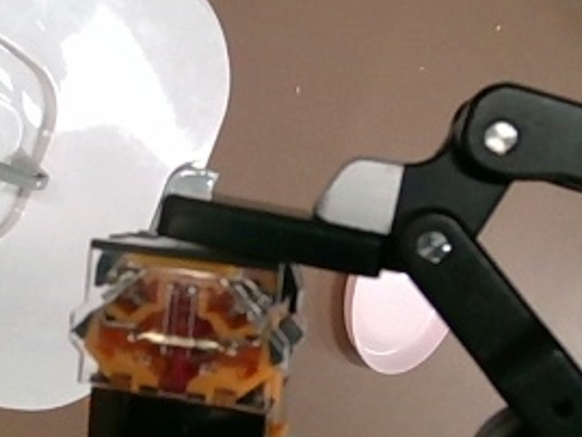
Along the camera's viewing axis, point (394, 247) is 136 mm out.
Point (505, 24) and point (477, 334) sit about 820 mm from each other.
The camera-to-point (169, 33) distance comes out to 428 mm.
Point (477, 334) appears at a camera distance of 134 mm.
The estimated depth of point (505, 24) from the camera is 900 mm.
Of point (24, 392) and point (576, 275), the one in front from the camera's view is point (24, 392).
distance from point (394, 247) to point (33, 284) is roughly 303 mm
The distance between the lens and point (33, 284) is 401 mm.
